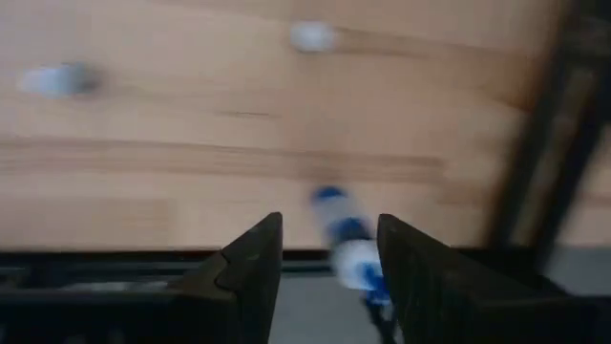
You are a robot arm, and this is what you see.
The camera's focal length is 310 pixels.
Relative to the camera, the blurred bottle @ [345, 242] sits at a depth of 21 centimeters.
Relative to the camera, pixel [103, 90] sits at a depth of 21 centimeters.
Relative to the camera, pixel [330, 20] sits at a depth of 23 centimeters.
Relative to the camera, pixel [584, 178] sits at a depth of 31 centimeters.
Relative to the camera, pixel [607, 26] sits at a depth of 25 centimeters.
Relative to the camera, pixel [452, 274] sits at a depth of 7 centimeters.
